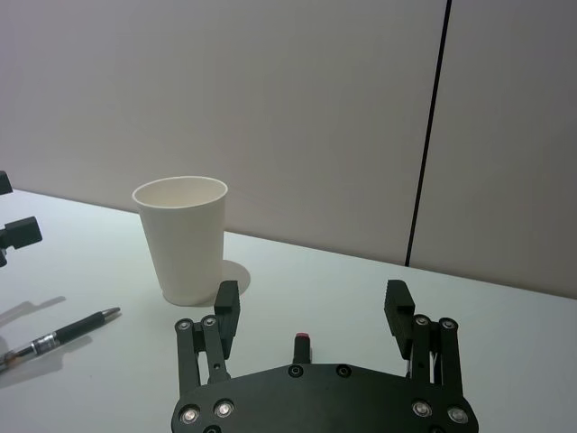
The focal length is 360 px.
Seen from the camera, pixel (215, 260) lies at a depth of 0.35 meters.
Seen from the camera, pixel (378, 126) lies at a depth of 0.39 meters.
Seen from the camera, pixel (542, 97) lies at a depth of 0.33 meters.
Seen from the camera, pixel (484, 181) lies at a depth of 0.37 meters.
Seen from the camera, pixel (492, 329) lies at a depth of 0.34 meters.
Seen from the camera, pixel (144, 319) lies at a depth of 0.34 meters.
